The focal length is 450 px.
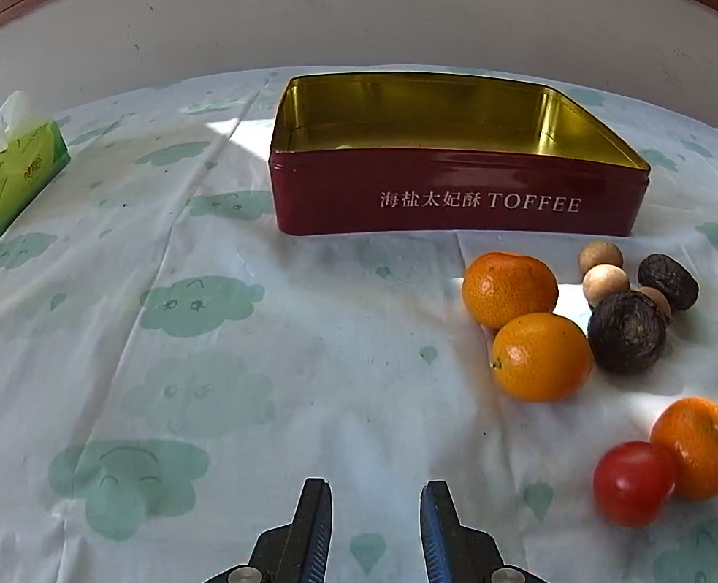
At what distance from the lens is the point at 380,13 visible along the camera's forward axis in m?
0.61

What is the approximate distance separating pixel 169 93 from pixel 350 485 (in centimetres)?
56.9

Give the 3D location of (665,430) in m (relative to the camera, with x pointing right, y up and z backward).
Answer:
(0.115, -0.047, -0.133)

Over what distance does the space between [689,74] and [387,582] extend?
91.9 cm

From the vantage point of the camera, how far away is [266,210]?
0.28 meters

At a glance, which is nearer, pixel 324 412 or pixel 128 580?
pixel 128 580

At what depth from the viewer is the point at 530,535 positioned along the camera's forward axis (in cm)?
12.7

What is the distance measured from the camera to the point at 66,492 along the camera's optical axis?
0.14m

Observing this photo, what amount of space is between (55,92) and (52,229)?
620mm

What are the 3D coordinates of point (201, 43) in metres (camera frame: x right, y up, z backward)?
(-0.260, 0.427, -0.639)

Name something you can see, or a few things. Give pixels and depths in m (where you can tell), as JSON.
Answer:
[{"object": "green tissue pack", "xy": [0, 181]}, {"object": "red TOFFEE tin", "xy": [459, 202], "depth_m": 0.245}]

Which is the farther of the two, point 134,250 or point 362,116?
point 362,116

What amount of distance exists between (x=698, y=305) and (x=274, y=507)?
0.847ft

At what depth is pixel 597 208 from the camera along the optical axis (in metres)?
0.25

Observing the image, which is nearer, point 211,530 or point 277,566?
point 277,566

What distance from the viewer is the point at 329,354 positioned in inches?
7.42

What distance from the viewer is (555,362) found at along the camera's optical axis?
15.2 cm

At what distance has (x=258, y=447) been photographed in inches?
6.14
